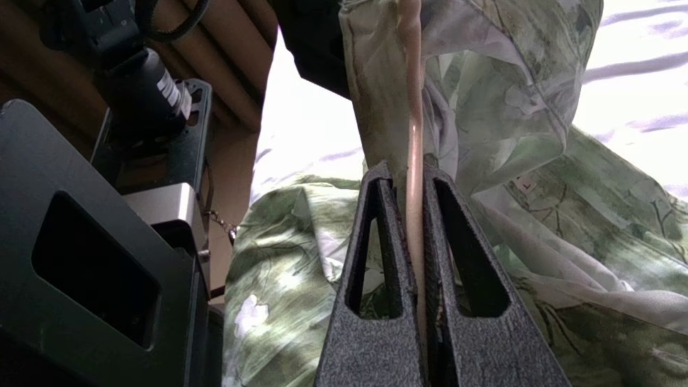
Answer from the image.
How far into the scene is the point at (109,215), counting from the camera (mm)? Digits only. 367
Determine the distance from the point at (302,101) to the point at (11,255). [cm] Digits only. 34.6
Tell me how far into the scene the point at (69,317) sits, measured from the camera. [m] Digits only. 0.296
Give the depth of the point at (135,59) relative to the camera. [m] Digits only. 0.568
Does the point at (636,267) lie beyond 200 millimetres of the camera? yes
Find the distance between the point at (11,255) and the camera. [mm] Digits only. 263
